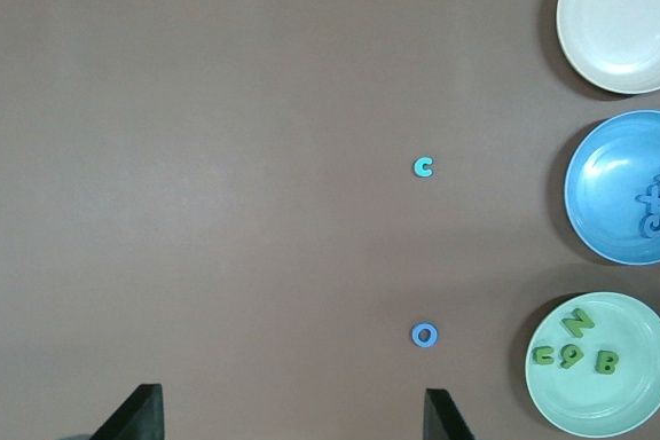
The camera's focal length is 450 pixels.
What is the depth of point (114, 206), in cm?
59.1
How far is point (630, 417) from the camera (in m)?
0.592
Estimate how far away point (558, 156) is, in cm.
58.5
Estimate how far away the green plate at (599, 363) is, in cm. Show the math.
Actual size ~ 19.6 cm
Opposite edges: (600, 292), (600, 437)
Apparent size = 437 - 292 = 145 px
Depth = focal length * actual size / apparent size = 450 * 19.6 / 145 = 60.8 cm
